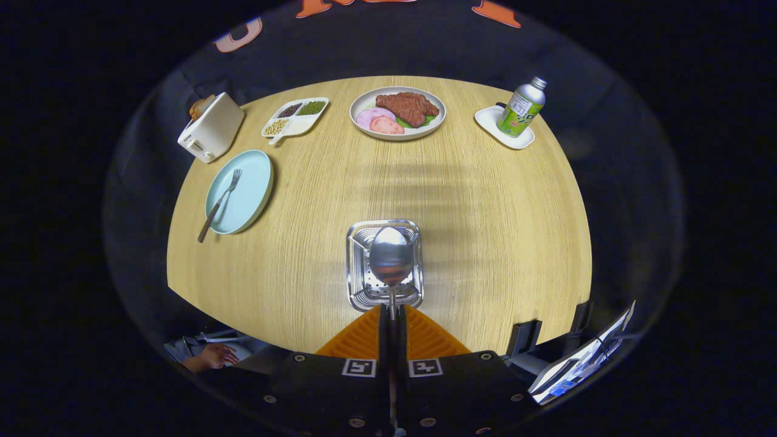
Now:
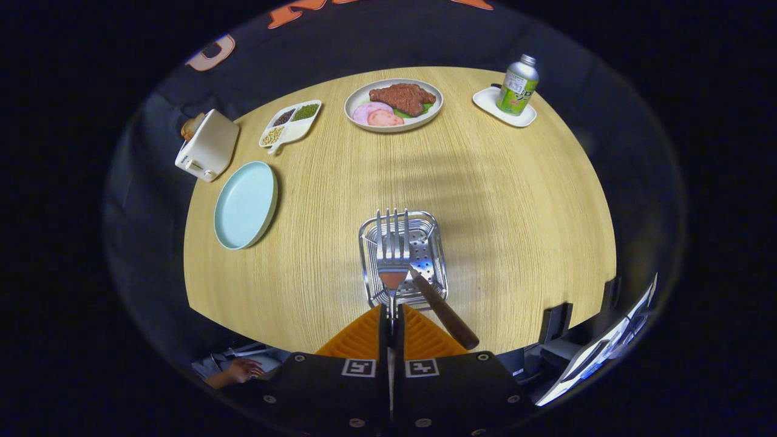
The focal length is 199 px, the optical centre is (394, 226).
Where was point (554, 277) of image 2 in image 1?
[526, 295]
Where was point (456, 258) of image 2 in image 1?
[434, 266]
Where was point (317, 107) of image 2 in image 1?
[323, 104]
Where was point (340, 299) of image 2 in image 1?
[320, 294]
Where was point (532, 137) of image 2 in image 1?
[525, 160]
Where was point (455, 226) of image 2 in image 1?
[437, 236]
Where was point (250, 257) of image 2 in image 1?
[236, 244]
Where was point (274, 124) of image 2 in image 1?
[279, 115]
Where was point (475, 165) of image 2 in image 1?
[465, 181]
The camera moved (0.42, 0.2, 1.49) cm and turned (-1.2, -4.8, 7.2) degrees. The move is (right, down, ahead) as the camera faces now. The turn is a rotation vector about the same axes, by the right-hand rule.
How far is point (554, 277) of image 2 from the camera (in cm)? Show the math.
Same point in image 1: (526, 295)
Lens distortion: too large to triangulate
Estimated depth ≈ 22.4 cm
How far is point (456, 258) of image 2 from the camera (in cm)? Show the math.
Same point in image 1: (434, 266)
Lens distortion: small
Corrected for the turn = (434, 266) rotated by (1.2, 4.8, -7.2) degrees = (456, 256)
Shift in y = 256 - 258 = -2 px, too small to triangulate
Estimated depth ≈ 26.0 cm
